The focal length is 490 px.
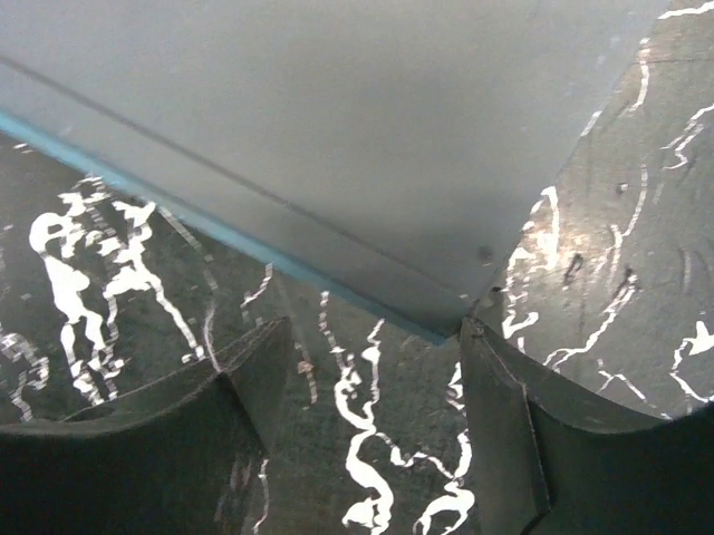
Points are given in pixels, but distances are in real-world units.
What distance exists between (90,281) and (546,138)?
201 mm

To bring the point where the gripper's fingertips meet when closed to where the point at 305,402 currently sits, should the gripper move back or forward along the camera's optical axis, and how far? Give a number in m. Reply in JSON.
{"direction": "forward", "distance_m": 0.080}

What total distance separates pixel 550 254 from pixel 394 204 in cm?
7.6

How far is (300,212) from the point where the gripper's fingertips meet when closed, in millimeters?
41

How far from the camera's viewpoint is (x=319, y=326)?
0.694 ft

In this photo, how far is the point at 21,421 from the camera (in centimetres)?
26.9

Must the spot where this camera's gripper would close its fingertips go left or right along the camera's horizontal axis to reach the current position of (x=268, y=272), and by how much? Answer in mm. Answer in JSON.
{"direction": "left", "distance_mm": 41}

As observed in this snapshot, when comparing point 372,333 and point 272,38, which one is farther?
point 372,333

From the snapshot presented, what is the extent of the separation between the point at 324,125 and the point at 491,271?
0.209ft

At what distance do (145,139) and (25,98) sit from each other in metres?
0.038

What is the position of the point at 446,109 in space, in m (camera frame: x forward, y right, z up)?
(0.127, 0.024, 0.042)

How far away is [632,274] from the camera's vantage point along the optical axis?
177mm

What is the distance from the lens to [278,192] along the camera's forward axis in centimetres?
14.5

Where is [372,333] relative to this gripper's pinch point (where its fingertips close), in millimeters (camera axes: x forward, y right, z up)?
(59, 2, -9)

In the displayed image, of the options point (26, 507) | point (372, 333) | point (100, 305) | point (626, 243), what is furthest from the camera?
point (100, 305)

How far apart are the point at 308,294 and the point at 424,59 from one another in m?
0.112

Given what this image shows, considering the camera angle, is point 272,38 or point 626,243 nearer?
point 272,38

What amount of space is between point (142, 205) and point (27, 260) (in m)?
0.067

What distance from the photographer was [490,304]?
7.58 inches

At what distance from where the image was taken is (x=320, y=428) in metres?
0.233

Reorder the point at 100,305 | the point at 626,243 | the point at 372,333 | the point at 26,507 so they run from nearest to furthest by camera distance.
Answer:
1. the point at 26,507
2. the point at 626,243
3. the point at 372,333
4. the point at 100,305

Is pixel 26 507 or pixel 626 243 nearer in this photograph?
pixel 26 507

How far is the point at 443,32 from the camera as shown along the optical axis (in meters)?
0.121

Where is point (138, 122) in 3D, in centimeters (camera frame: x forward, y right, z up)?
(14.6, -6.3, 4.2)

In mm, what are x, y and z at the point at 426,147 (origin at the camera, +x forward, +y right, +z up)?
(132, 19, 33)

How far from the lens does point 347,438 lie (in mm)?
232

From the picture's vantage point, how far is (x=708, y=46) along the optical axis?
145 mm
